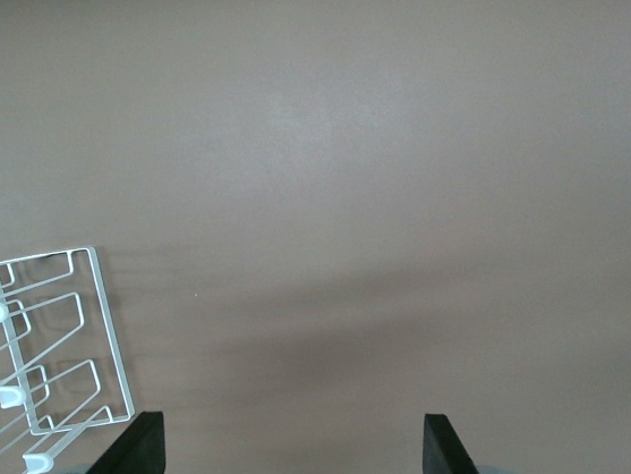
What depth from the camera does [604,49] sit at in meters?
0.49

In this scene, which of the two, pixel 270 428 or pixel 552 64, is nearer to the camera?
pixel 552 64

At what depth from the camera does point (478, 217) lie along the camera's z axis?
0.52 m

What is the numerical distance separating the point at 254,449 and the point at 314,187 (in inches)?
13.52

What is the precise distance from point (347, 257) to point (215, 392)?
24.0 centimetres

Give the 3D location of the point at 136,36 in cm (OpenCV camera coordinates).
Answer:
(-20.6, -22.9, 51.4)

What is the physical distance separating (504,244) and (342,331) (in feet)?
0.73

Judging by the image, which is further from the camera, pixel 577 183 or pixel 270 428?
pixel 270 428

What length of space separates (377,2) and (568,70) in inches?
9.06

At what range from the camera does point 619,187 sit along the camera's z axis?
0.51 meters

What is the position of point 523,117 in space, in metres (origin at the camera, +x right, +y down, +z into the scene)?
(0.241, -0.138, 0.505)

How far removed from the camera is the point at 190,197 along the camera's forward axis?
0.53 metres

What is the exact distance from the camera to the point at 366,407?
1.788 feet

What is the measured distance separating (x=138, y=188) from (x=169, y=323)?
16.9 centimetres

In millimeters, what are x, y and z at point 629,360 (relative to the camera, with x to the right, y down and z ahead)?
(390, 153, 527)

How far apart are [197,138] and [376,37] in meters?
0.24

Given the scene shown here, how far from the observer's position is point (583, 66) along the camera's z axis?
1.631 ft

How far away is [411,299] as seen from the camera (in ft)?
1.74

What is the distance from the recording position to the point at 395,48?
0.50 meters

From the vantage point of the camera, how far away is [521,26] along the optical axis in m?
0.50
